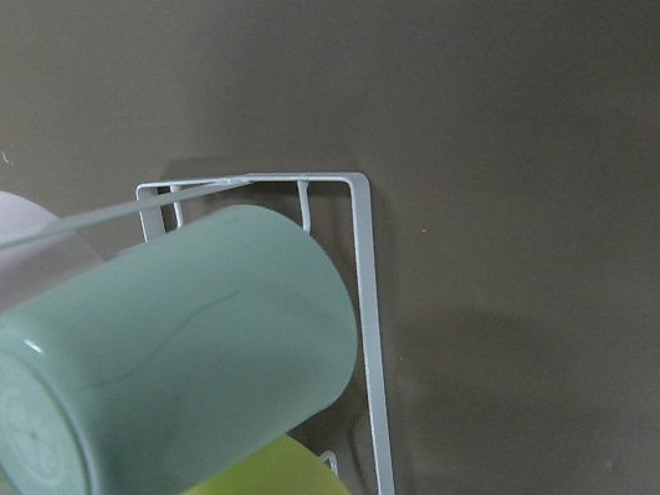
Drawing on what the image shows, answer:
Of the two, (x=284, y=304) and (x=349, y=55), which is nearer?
(x=284, y=304)

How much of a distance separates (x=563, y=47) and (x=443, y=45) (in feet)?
0.15

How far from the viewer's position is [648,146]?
198mm

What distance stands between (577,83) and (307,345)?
0.434 ft

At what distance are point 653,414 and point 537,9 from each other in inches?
6.23

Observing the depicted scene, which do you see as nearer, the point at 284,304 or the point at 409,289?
the point at 284,304

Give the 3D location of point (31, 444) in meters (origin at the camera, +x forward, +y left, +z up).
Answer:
(0.142, 0.073, -0.048)

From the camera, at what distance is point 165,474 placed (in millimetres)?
145

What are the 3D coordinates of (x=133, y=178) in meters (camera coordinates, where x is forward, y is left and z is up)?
(0.332, 0.112, 0.039)

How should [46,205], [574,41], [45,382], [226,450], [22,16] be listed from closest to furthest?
[45,382]
[226,450]
[574,41]
[22,16]
[46,205]

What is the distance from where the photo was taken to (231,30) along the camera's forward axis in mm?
272

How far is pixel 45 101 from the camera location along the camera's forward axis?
353mm

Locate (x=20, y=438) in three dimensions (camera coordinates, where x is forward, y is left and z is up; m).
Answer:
(0.144, 0.077, -0.048)

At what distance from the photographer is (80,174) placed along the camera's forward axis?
356mm

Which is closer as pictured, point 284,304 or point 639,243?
point 284,304

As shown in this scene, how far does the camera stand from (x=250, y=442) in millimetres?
166

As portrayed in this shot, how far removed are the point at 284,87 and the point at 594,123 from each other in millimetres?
134

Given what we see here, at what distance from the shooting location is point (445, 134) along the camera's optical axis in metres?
0.23

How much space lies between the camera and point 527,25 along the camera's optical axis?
20.8 centimetres

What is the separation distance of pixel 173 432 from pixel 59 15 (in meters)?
0.28

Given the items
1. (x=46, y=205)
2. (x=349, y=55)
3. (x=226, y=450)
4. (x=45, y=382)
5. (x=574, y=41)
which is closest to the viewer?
(x=45, y=382)

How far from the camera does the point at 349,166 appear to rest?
259 mm

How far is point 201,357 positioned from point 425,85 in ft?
0.47
